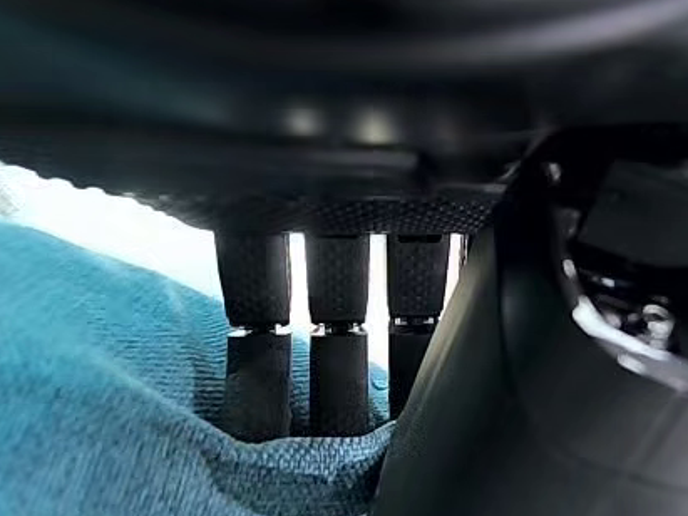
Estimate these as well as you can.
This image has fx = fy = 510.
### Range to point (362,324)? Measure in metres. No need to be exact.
It's about 0.13m away.

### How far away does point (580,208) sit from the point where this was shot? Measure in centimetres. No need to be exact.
6cm from the camera.

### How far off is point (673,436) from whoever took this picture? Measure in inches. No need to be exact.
It's roughly 2in from the lens.

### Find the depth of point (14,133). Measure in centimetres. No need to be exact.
Point (14,133) sits about 7cm away.

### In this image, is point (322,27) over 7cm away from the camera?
no

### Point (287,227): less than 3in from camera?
no

